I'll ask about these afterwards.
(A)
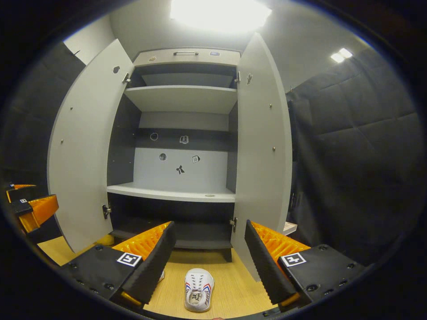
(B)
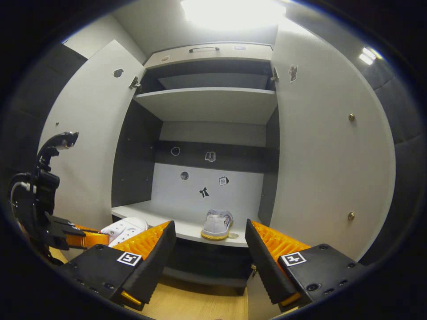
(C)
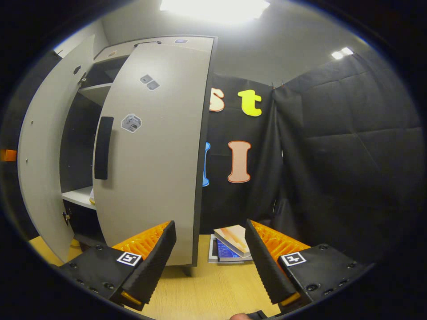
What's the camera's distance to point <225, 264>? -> 19.3in
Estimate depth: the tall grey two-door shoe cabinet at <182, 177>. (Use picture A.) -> 27.1in
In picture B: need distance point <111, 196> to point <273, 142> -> 21.7in
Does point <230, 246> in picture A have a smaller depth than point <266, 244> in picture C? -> No
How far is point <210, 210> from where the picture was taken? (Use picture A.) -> 26.0in
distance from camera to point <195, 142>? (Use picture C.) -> 13.7in
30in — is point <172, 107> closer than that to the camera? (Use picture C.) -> Yes
